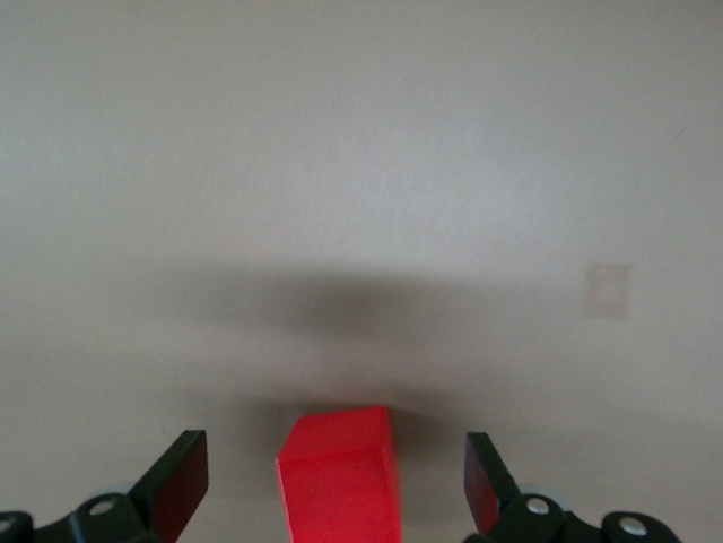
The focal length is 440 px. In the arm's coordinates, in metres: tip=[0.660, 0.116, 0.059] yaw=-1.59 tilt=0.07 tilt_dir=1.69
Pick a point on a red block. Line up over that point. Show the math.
Red block: pixel (334, 460)
Spot straight below the gripper: (355, 377)
Error right in the picture: about -0.005 m
Error up in the picture: about -0.019 m
Picture right, in the arm's axes = (cos(yaw), sin(yaw)) = (cos(-1.59), sin(-1.59)) = (-0.019, -1.000)
Picture up, in the arm's axes = (-sin(yaw), cos(yaw)) = (1.000, -0.019)
Move = error right * picture right + error up * picture up = -0.005 * (-0.019, -1.000) + (-0.019) * (1.000, -0.019) = (-0.019, 0.005) m
Goal = tip + move = (0.660, 0.116) + (-0.019, 0.005) = (0.641, 0.121) m
Distance to move = sqrt((-0.019)^2 + 0.005^2) = 0.01965 m
Lined up before moving (within 0.02 m)? 0.01965 < 0.02, so yes
